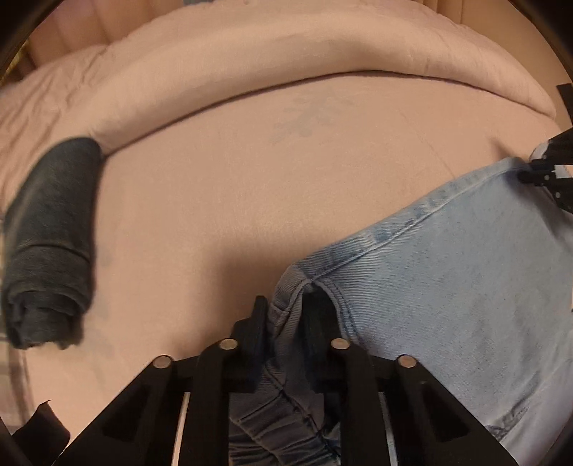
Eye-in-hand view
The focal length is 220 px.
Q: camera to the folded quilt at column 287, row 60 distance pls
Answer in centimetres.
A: 18.7 cm
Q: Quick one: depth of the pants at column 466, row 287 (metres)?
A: 0.109 m
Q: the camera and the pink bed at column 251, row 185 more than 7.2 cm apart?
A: Yes
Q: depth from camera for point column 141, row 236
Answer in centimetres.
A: 14.8 cm
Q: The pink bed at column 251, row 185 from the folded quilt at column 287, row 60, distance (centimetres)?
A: 17.2 cm
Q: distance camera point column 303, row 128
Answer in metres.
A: 0.172 m
